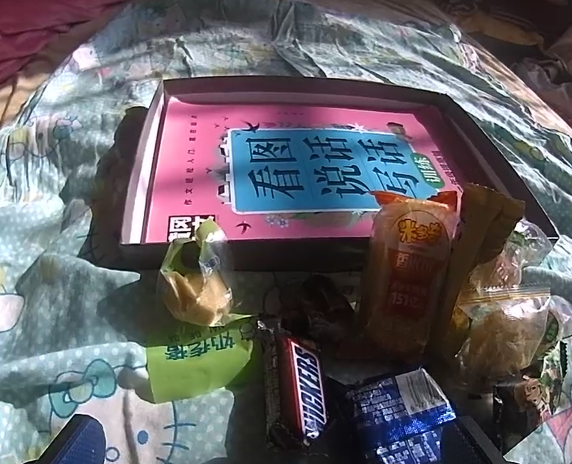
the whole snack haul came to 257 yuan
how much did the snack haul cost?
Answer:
257 yuan
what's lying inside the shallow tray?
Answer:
a pink book with a blue title panel
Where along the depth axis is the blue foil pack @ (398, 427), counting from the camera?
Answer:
169 mm
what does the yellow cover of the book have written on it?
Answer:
the cover's pink, not yellow, with chinese writing
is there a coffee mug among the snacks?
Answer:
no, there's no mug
